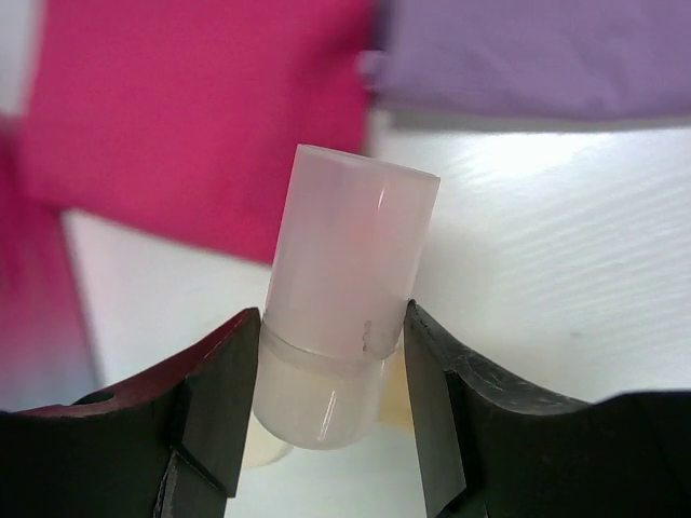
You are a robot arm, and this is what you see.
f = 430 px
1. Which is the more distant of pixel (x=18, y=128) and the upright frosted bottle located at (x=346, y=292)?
Of pixel (x=18, y=128) and the upright frosted bottle located at (x=346, y=292), the one farther from the camera is pixel (x=18, y=128).
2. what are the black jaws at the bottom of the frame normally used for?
gripping and holding objects
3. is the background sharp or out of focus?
out of focus, blurry
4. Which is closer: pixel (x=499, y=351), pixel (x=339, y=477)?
Checking pixel (x=499, y=351) against pixel (x=339, y=477), the one with less depth is pixel (x=499, y=351).
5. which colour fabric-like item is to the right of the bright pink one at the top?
the purple one
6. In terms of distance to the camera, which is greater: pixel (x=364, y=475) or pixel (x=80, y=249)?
Of pixel (x=364, y=475) and pixel (x=80, y=249), the one sitting further away is pixel (x=80, y=249).
